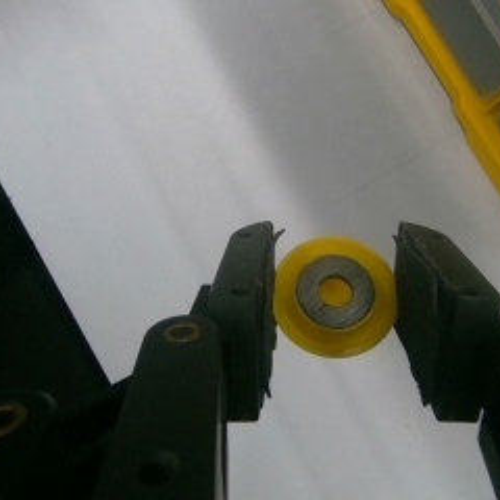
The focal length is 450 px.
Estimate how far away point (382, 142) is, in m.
0.359
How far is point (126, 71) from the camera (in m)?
0.349
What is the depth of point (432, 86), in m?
0.365
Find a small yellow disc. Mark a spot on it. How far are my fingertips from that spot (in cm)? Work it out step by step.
Where the fingertips would meet: at (335, 276), depth ≈ 11.2 cm
Small yellow disc: at (334, 276), depth ≈ 8.8 cm
Forward = object depth - fingertip depth = 8.8 - 11.2 = -2.4 cm
Right of the fingertips ≈ -0.2 cm
Down from the fingertips ≈ -0.1 cm
Straight-line distance = √(forward² + right² + down²) = √((-2.4)² + (-0.2)² + (-0.1)²) = 2.4 cm
